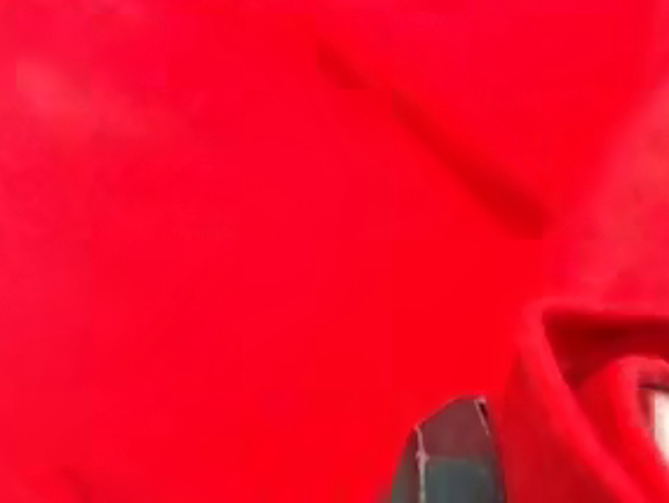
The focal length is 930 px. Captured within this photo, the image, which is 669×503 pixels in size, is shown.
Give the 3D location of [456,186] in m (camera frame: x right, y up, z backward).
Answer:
(0.030, 0.016, -0.231)

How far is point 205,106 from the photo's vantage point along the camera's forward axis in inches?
9.79

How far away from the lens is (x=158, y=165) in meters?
0.237

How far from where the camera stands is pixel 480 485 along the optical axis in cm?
6.8

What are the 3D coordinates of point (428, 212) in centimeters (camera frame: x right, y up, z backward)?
(2.3, 0.9, -22.7)

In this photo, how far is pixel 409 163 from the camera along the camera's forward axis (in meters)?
0.237

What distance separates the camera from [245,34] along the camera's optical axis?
263 mm

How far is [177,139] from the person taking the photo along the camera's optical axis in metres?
0.242

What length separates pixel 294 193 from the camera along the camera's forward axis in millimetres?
233

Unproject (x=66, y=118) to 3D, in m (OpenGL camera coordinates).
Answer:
(-0.067, 0.033, -0.243)

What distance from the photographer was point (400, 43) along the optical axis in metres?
0.257

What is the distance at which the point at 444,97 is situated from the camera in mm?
244
